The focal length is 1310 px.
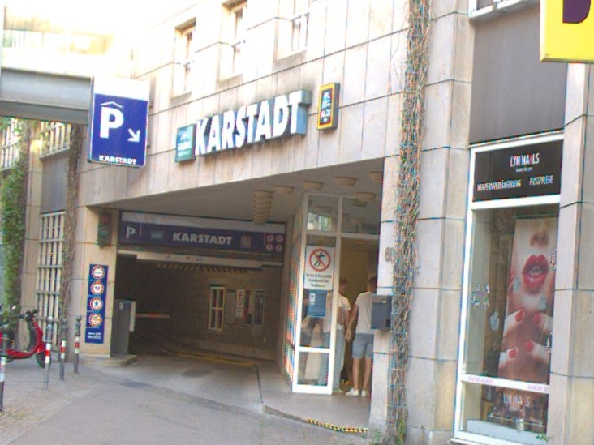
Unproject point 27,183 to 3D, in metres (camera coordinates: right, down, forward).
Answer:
(-6.73, -0.90, 33.97)

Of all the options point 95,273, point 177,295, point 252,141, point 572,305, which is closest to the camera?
point 572,305

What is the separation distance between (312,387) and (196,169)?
13.1 feet

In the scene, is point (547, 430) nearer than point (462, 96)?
Yes

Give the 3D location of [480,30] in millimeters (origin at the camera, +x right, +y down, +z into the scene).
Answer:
(2019, -2015, 14428)

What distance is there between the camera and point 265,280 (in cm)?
3240

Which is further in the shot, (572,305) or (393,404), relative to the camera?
(393,404)

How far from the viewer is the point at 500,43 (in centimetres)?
1414

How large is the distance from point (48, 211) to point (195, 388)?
11539mm

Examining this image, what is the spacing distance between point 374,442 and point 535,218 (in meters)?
3.31

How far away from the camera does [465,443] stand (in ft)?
46.0

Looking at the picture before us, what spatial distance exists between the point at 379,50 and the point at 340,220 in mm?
5427

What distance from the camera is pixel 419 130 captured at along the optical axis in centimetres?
1485

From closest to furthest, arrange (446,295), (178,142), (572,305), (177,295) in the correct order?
(572,305) < (446,295) < (178,142) < (177,295)

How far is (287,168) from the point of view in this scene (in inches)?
729

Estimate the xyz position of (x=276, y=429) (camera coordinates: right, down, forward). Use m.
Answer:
(-0.26, 2.46, 16.40)

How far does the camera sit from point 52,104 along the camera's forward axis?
25.6 m

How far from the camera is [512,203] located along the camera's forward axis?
13602 mm

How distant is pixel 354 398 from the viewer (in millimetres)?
20303

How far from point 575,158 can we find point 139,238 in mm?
18006

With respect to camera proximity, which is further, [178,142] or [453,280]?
[178,142]

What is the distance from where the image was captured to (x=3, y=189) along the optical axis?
125ft

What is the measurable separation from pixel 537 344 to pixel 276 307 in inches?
737
